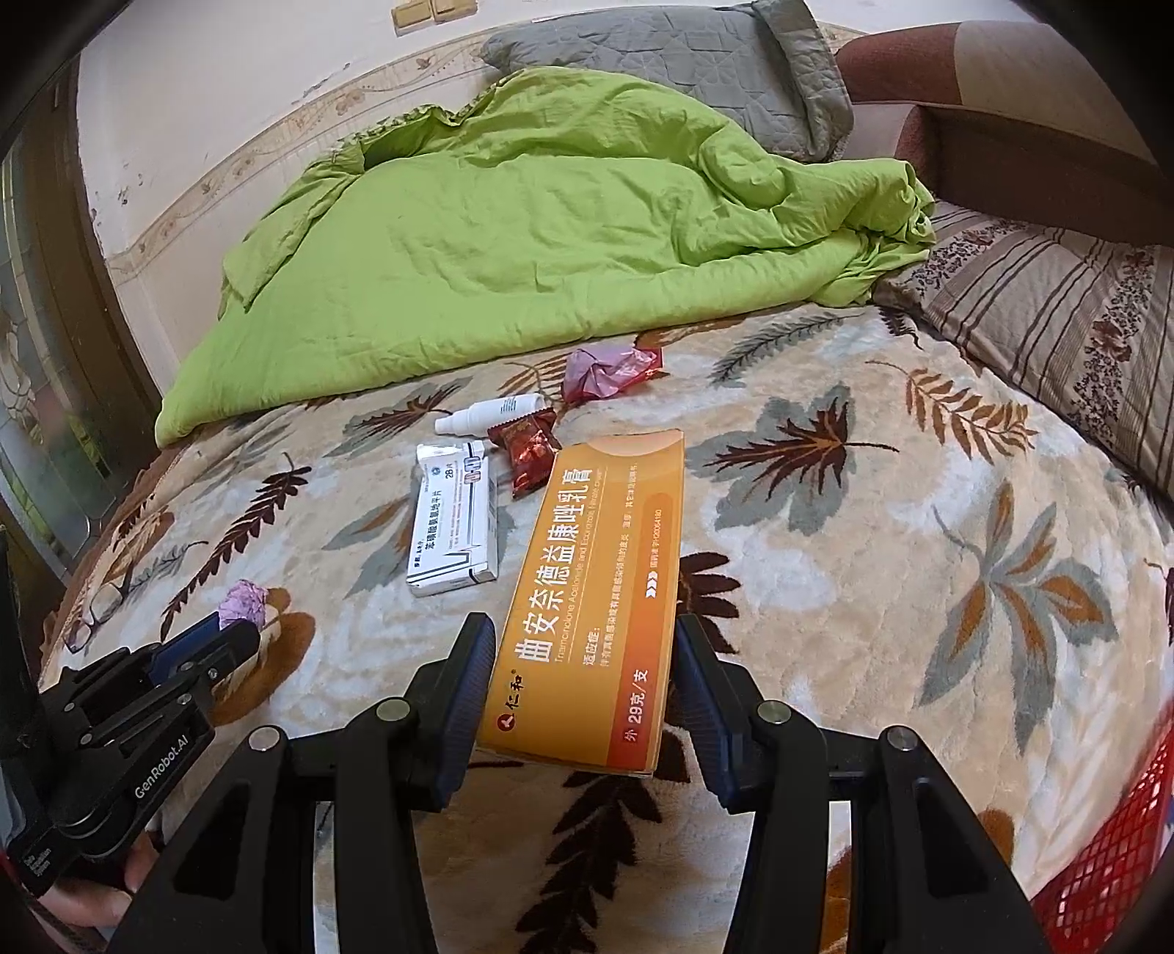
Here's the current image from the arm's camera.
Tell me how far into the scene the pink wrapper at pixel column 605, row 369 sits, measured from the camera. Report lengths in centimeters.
33.3
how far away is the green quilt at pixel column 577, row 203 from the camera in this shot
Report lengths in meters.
0.509
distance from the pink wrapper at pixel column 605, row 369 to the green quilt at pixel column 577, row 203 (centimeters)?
35.2
